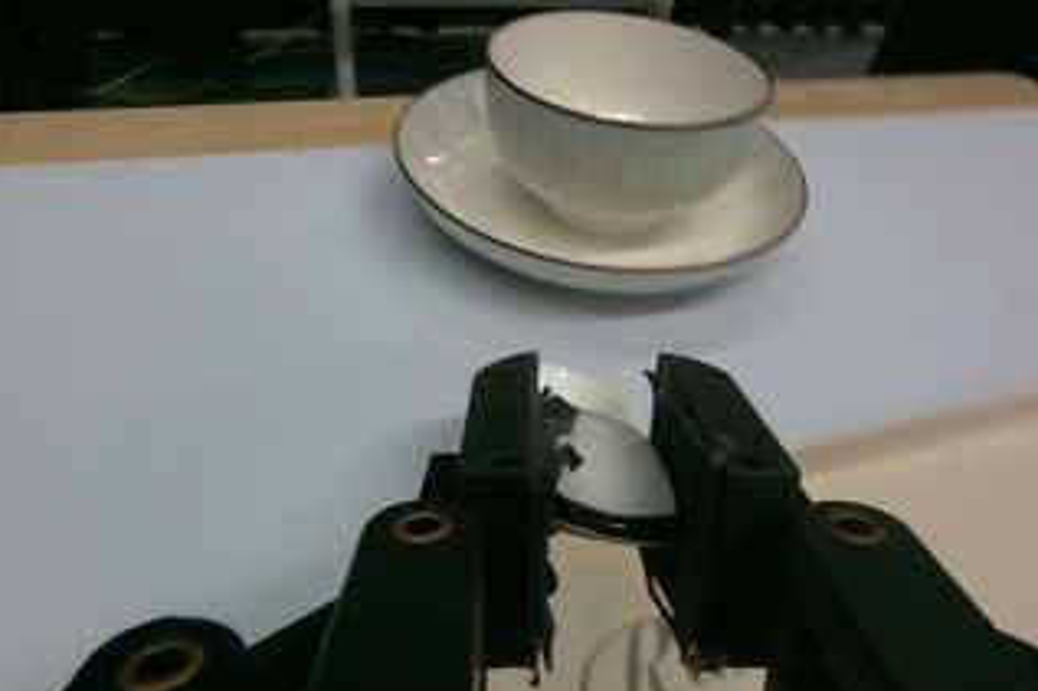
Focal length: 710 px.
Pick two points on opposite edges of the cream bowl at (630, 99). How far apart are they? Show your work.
Actual span ≈ 10.3 cm
Opposite edges: (488, 109), (758, 139)
Apparent span = sqrt((758 - 488)^2 + (139 - 109)^2) = 272 px
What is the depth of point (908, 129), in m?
0.44
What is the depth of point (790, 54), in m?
2.18
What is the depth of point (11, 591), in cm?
18.5
